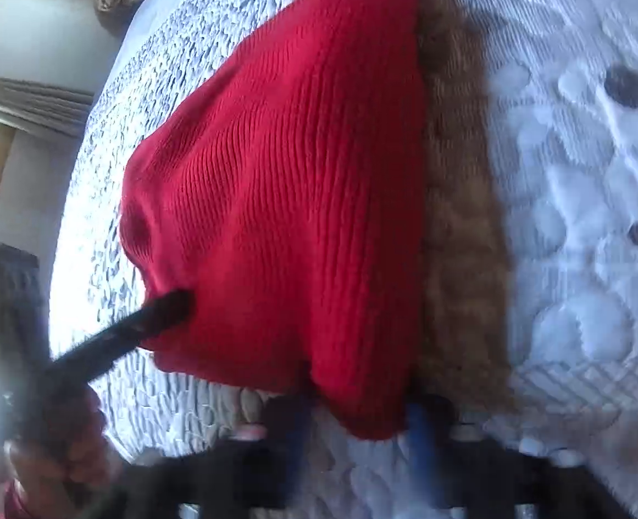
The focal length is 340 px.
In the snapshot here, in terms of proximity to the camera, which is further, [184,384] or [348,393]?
[184,384]

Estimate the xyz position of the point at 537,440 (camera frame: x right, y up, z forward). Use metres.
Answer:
(0.080, -0.066, 0.093)

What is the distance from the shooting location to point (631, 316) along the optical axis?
77 millimetres

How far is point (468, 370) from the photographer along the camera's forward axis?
0.116m

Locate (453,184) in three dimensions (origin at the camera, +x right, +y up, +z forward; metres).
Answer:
(0.054, 0.032, 0.129)

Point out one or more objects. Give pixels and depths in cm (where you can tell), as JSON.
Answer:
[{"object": "curtain", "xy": [26, 108]}, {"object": "bed cover", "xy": [631, 313], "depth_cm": 7.7}]

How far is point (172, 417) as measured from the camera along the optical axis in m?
0.235

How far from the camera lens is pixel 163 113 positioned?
370 mm

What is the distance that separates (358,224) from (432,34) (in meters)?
0.127

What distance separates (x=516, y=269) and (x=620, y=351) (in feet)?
0.167

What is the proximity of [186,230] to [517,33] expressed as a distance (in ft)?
0.621

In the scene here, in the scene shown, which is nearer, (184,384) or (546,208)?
(546,208)

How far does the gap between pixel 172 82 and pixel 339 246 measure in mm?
419

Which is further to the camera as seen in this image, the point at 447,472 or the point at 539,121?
the point at 539,121

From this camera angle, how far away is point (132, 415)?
0.295m

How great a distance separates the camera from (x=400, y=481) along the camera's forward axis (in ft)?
0.402

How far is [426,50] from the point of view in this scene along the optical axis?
0.145m

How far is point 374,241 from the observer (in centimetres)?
10.3
